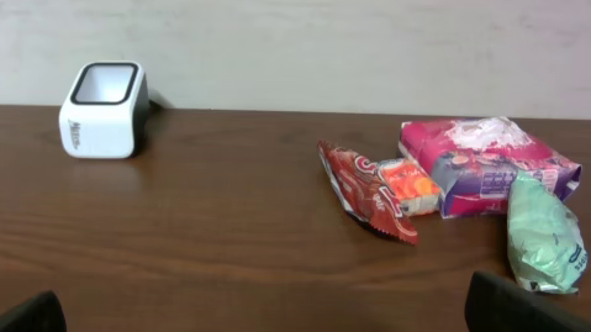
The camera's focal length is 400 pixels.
Out of the point at <26, 307> and the point at <247, 53>, closest to the camera is the point at <26, 307>.
From the viewpoint of this photo, the point at <278, 0> is 0.525 meters away.
Measured point to point, the point at <247, 53> and the point at <233, 140> are 0.128 meters apart.
The vector from the point at <278, 0> to the point at <381, 175> has a length of 0.277 meters.
Between the point at <233, 140> and the point at <420, 193>, the one closer to the camera is the point at <420, 193>.
The point at <51, 87> sits 0.573 meters from the camera.
Measured point to point, the point at <420, 193> and the point at <26, 307> are 0.360 meters apart.
